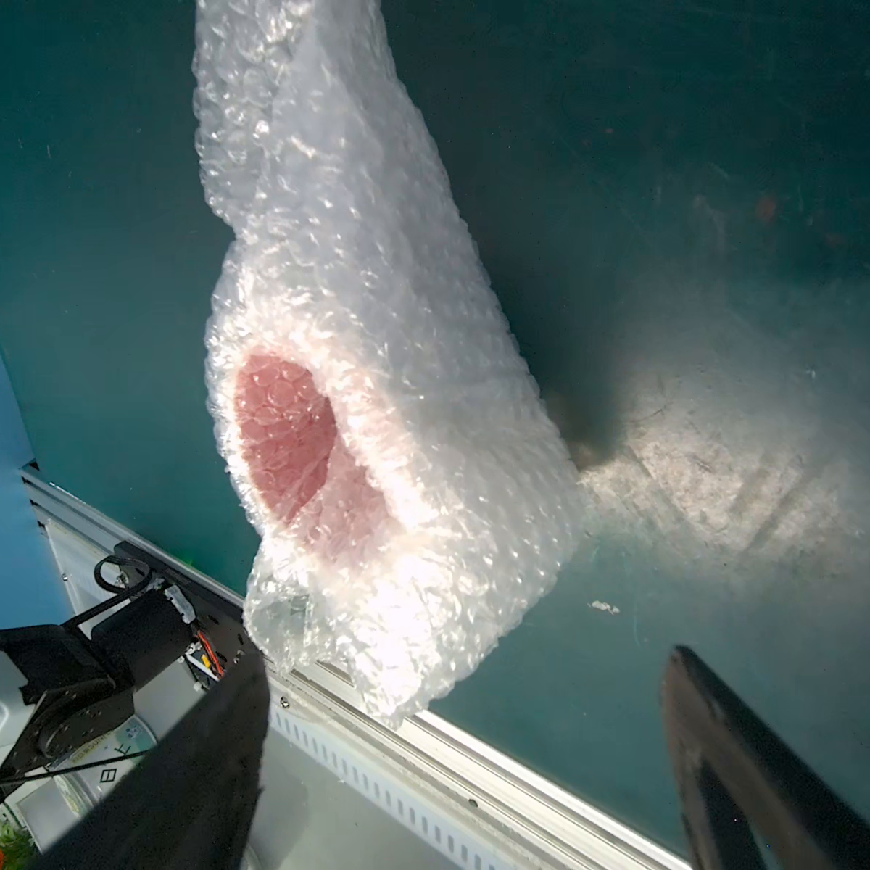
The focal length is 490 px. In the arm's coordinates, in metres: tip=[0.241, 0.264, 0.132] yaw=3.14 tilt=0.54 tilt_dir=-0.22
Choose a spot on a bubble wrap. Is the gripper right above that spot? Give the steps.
Bubble wrap: at (388, 439)
Going straight down, the gripper lands at: (612, 457)
Gap right in the picture ≈ -0.042 m
Gap up in the picture ≈ 0.030 m
Picture right, in the arm's axes = (cos(yaw), sin(yaw)) = (cos(3.14), sin(3.14)) = (-1.000, 0.002)
Picture up, in the arm's axes = (-sin(yaw), cos(yaw)) = (-0.002, -1.000)
Move = gap right × picture right + gap up × picture up = -0.042 × (-1.000, 0.002) + 0.030 × (-0.002, -1.000) = (0.042, -0.030) m
Goal = tip + move = (0.241, 0.264) + (0.042, -0.030) = (0.283, 0.234) m
Length of the move = √(0.042² + (-0.030)²) = 0.052 m
Lined up (within 0.02 m)? 0.052 ≥ 0.02, so no
